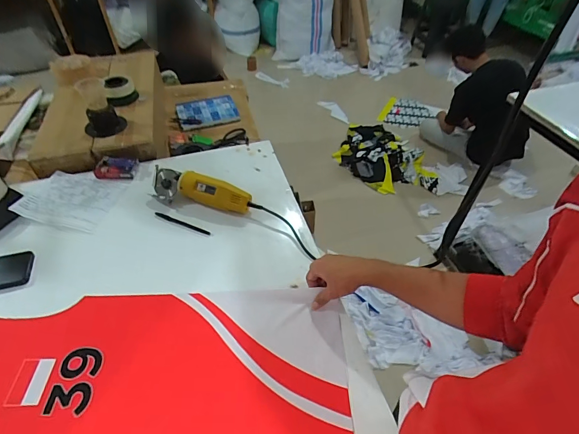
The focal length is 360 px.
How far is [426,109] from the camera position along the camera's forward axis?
2260 millimetres

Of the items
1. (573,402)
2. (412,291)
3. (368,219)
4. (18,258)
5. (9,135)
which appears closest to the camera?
(573,402)

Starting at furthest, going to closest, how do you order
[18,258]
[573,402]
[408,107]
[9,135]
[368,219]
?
[408,107] → [368,219] → [9,135] → [18,258] → [573,402]

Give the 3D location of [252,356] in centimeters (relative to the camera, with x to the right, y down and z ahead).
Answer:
(-6.2, 23.3, 59.5)

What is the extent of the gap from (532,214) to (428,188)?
0.57m

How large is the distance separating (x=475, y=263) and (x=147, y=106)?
1.38 m

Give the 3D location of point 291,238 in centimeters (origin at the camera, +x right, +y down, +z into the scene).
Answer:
(0.4, 4.6, 76.0)

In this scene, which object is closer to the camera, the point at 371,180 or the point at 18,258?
the point at 18,258

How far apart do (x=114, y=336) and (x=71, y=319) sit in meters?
0.09

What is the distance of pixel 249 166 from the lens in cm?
93.0

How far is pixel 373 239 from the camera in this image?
181.7 cm

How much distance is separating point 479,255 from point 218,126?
3.838 feet

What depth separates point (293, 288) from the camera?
2.198ft

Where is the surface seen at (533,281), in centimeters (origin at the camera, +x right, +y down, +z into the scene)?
(25.4, 6.7, 37.1)

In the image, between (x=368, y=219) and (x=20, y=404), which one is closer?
(x=20, y=404)

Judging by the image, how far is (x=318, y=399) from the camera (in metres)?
0.55

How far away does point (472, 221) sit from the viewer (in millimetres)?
1742

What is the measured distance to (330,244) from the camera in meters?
1.77

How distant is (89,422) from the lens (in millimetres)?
531

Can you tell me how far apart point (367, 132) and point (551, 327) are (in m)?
2.12

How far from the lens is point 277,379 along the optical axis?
22.41 inches

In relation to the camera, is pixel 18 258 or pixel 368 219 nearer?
pixel 18 258

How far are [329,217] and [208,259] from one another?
110.9 cm
